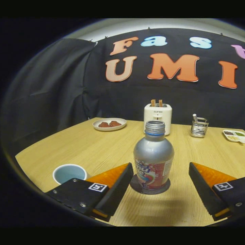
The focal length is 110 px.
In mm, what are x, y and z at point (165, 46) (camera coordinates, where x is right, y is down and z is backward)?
(267, -710, -622)

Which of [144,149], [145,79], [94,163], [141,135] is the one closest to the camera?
[144,149]

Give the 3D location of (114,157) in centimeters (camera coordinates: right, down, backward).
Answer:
(-3.3, 13.8, -36.5)

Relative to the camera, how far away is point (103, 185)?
0.277 feet

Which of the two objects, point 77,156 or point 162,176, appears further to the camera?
point 77,156

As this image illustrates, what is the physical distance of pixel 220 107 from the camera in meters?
0.53

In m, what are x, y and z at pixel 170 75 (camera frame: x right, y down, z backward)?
(0.321, -0.402, -0.681)

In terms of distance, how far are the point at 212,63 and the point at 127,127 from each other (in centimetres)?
80.8

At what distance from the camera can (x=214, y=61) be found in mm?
448

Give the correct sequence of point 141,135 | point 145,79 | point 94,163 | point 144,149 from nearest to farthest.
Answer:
1. point 144,149
2. point 94,163
3. point 141,135
4. point 145,79

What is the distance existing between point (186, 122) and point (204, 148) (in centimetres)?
40.6

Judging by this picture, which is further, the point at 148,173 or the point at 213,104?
the point at 213,104

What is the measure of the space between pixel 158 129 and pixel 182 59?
786mm

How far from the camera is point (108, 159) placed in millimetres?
357

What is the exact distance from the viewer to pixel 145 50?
72.2cm

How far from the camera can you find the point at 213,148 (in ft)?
1.05

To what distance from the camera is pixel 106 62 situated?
97.1cm

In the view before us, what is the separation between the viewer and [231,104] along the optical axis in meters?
0.46

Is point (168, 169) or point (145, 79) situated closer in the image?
point (168, 169)

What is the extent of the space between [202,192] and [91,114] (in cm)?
114.2

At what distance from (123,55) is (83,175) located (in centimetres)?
106.3

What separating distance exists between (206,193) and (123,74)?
1.00 meters

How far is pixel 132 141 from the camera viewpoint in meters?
0.49
